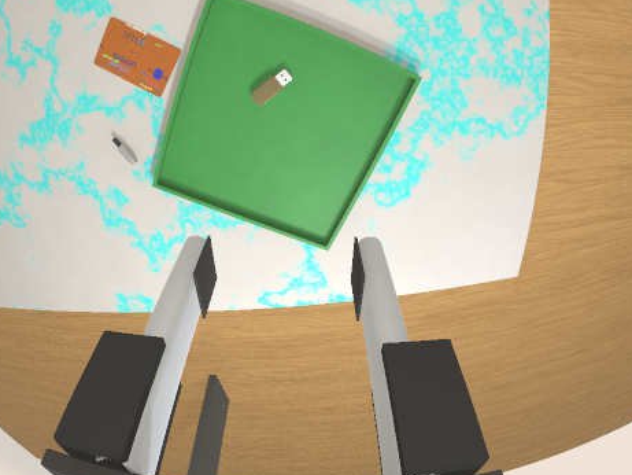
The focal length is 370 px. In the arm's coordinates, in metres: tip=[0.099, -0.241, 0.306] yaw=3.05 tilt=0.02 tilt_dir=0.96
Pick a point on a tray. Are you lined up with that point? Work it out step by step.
Tray: at (288, 137)
Where the gripper would land: (297, 120)
Offset right in the picture: about -0.008 m
Offset up in the picture: about -0.018 m
Picture right, in the arm's axes = (cos(yaw), sin(yaw)) = (cos(3.05), sin(3.05)) = (-0.996, 0.091)
Picture up, in the arm's axes = (-sin(yaw), cos(yaw)) = (-0.091, -0.996)
Move = offset right * picture right + offset up * picture up = -0.008 * (-0.996, 0.091) + (-0.018) * (-0.091, -0.996) = (0.010, 0.017) m
Target = tip + move = (0.099, -0.241) + (0.010, 0.017) = (0.109, -0.224) m
Length of the move = sqrt(0.010^2 + 0.017^2) = 0.01972 m
Lined up (within 0.02 m)? 0.01972 < 0.02, so yes
